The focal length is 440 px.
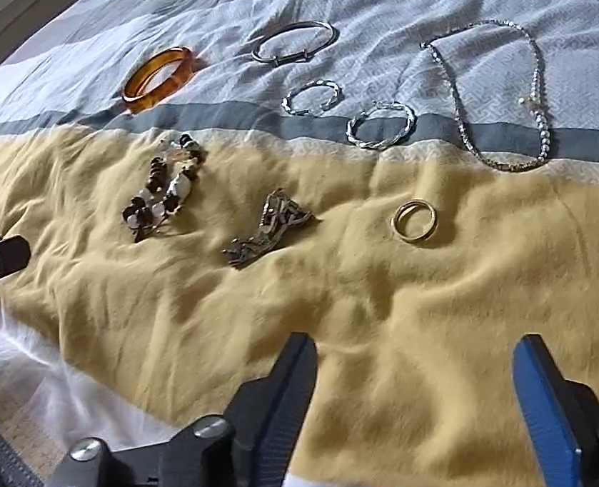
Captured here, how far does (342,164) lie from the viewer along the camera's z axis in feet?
0.762

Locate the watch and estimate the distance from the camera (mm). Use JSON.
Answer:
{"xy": [270, 231], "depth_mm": 221}

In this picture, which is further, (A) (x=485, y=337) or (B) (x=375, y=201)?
(B) (x=375, y=201)

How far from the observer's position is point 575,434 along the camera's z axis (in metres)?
0.062

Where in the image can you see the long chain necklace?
[499, 92]

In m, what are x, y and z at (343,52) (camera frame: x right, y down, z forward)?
(0.027, -0.140, 0.303)

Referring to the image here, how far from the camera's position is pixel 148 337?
0.198m

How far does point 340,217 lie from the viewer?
21.2 cm

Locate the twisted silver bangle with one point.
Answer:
(381, 124)

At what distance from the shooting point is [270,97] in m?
0.291

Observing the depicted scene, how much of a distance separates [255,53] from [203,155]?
0.120 metres

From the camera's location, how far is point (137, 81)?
1.241 feet

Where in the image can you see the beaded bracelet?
(165, 188)

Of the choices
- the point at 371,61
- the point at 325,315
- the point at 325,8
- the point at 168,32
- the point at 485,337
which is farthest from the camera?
the point at 168,32

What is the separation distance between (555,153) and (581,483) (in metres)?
0.178

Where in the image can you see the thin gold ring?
(415,221)

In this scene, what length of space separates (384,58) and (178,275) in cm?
19.8

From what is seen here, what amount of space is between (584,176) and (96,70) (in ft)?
1.586

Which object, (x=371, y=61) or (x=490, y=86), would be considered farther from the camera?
(x=371, y=61)

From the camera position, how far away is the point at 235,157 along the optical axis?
26.1 centimetres

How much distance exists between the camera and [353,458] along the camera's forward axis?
0.143 meters

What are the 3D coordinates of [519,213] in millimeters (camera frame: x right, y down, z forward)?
(96, -13, 175)
